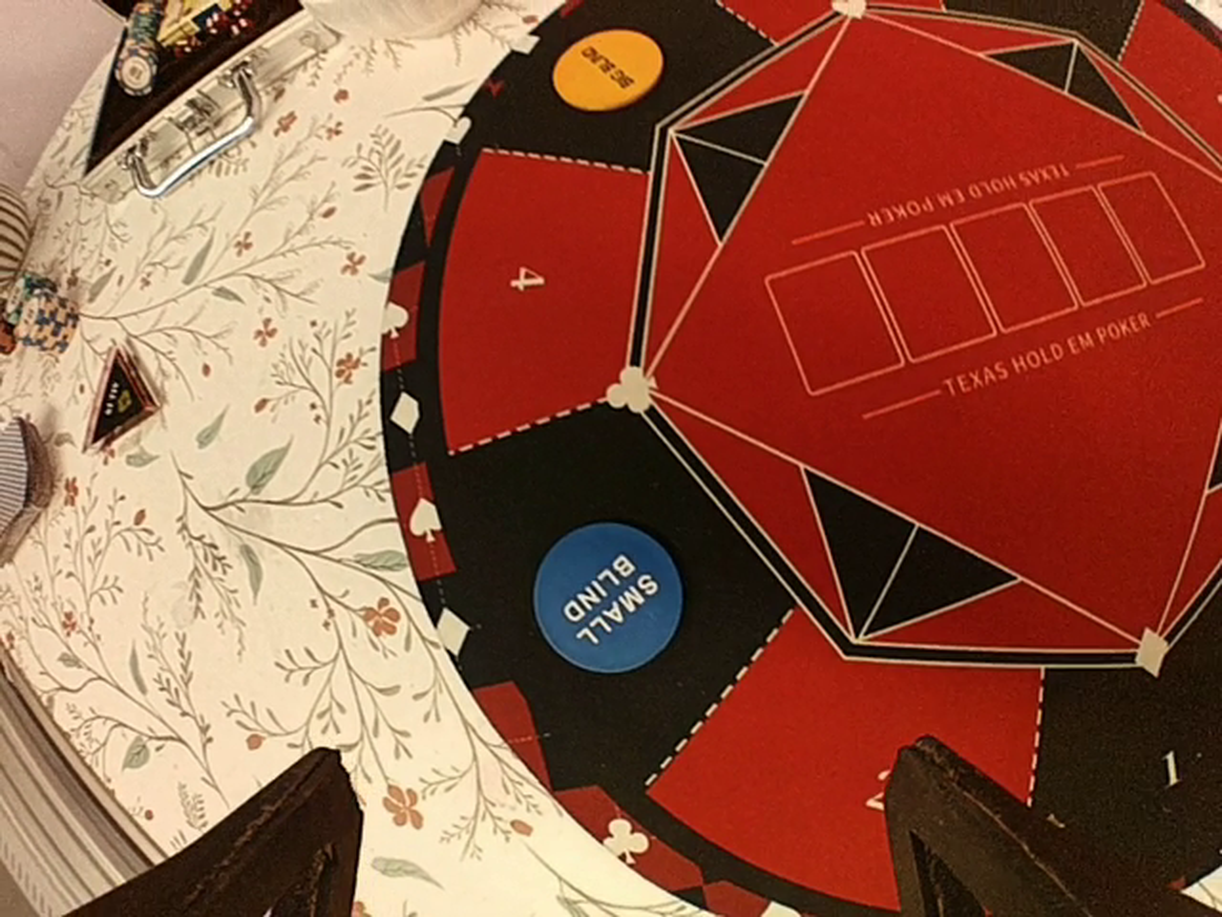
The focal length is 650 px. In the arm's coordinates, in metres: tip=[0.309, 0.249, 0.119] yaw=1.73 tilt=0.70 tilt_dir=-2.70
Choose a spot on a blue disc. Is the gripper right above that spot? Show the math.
Blue disc: at (608, 587)
Spot straight below the gripper: (699, 693)
Error right in the picture ~ -0.028 m
Error up in the picture ~ 0.035 m
Picture right, in the arm's axes = (cos(yaw), sin(yaw)) = (cos(1.73), sin(1.73)) = (-0.159, 0.987)
Picture up, in the arm's axes = (-sin(yaw), cos(yaw)) = (-0.987, -0.159)
Move = error right * picture right + error up * picture up = -0.028 * (-0.159, 0.987) + 0.035 * (-0.987, -0.159) = (-0.030, -0.033) m
New position = tip + move = (0.309, 0.249) + (-0.030, -0.033) = (0.279, 0.216) m
Length of the move = sqrt((-0.030)**2 + (-0.033)**2) = 0.045 m
Lined up (within 0.02 m)? 0.045 >= 0.02, so no
